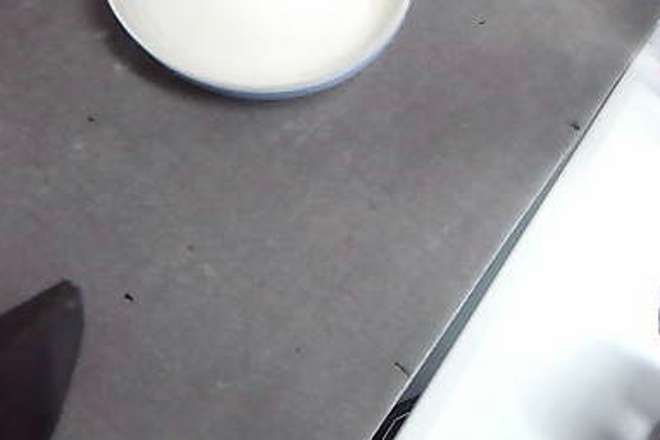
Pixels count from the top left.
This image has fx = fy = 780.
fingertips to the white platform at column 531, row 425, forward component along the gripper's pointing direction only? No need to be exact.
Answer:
25 cm.
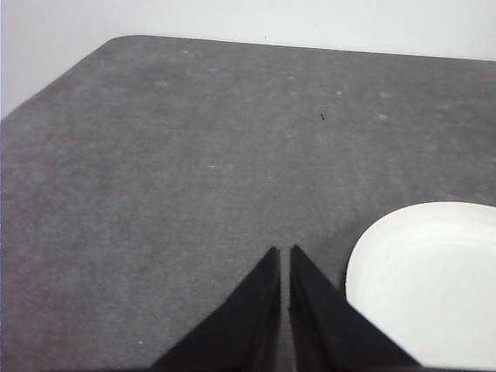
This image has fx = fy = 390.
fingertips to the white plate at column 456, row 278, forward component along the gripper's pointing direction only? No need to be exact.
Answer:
13 cm.
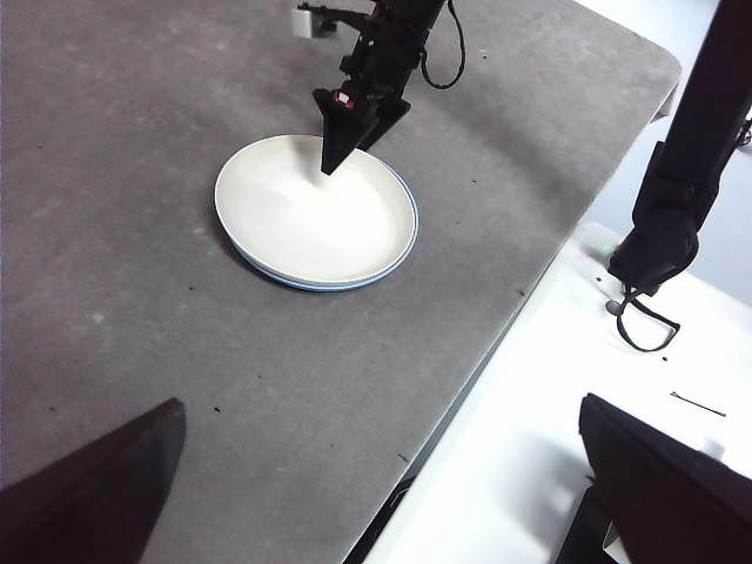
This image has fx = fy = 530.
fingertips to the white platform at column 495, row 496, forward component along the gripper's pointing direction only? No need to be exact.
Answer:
25 cm.
